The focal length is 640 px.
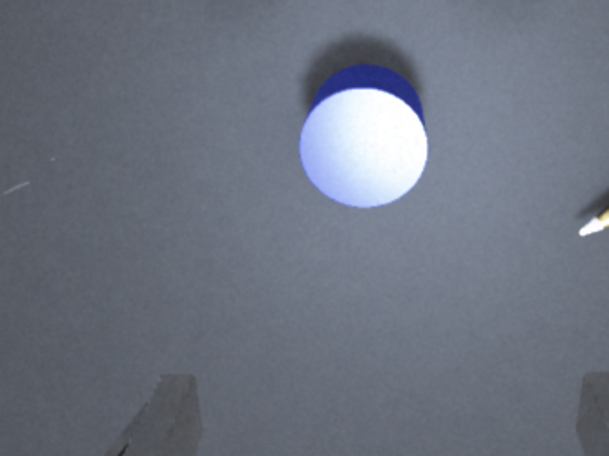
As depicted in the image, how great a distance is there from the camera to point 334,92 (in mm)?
207

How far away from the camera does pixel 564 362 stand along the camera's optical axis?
0.284 m

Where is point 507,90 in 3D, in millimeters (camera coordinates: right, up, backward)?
(76, 52, -228)

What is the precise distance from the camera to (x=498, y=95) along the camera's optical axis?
0.230 m

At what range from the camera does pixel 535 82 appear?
0.740 feet

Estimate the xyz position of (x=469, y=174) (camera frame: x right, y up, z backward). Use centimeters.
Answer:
(6.6, 2.1, -24.7)

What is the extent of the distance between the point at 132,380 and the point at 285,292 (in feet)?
0.288

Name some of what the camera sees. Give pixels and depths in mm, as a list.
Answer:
- cylinder (363, 137): 211 mm

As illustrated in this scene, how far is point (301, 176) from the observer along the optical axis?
25.6 cm

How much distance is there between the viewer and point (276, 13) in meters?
0.227

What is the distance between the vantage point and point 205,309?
0.293 meters

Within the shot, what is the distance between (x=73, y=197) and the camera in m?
0.274
